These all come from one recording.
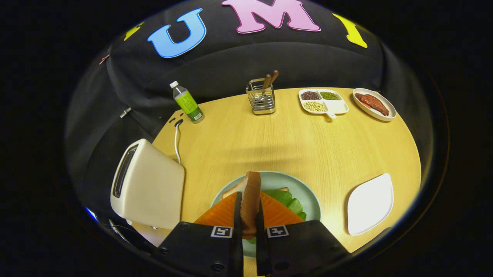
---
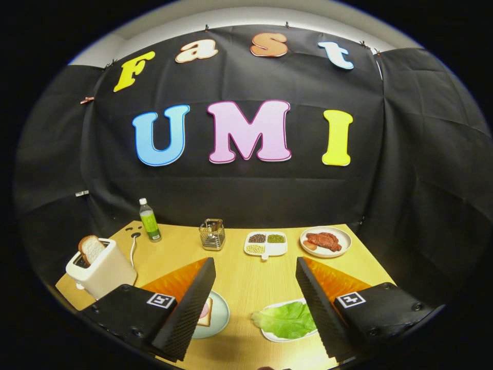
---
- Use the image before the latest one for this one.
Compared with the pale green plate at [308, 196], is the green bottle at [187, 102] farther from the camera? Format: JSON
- {"answer": true}
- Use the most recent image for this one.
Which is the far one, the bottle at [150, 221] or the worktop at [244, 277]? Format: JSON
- {"answer": "bottle"}
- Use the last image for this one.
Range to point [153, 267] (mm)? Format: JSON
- {"answer_mm": 453}
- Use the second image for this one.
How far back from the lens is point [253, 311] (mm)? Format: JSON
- {"answer_mm": 296}
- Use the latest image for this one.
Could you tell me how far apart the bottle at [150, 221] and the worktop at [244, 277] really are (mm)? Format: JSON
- {"answer_mm": 455}
